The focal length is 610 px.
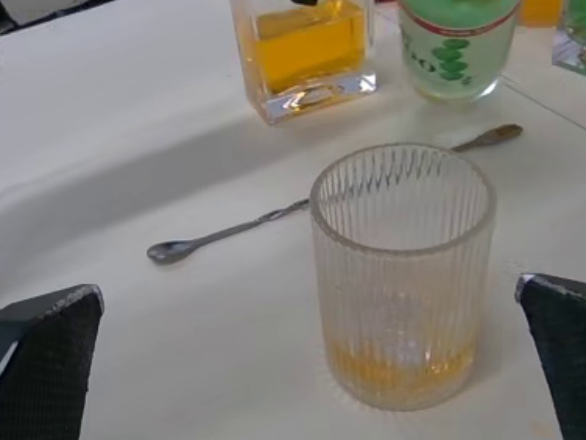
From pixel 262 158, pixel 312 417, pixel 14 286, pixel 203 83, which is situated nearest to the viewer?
pixel 312 417

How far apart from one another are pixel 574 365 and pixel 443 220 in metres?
0.170

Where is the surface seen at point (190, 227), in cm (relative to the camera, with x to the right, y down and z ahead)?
(-6.3, 0.5, 37.1)

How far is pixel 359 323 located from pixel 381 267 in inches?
1.38

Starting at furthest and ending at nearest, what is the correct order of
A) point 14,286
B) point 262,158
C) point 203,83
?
point 203,83 → point 262,158 → point 14,286

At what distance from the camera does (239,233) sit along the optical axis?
362 millimetres

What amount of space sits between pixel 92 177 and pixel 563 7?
356mm

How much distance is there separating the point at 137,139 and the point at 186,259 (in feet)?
0.480

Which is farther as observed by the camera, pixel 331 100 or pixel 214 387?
pixel 331 100

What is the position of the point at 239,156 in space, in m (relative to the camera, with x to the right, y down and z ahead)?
(-0.038, -0.043, 0.424)

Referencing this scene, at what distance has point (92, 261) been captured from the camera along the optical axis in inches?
13.96

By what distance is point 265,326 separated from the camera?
0.306 meters

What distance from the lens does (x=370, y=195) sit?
26.1 cm

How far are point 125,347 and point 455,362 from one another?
0.159 m

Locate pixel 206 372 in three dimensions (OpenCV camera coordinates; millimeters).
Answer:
(-42, 73, 287)

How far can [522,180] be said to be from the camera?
37.6 centimetres

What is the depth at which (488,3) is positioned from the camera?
14.06 inches

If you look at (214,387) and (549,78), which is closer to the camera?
(214,387)

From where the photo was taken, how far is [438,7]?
1.191ft

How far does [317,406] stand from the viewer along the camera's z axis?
269 millimetres

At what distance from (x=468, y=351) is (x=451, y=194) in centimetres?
6.6

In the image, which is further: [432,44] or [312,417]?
[432,44]

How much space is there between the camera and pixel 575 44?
45.7cm
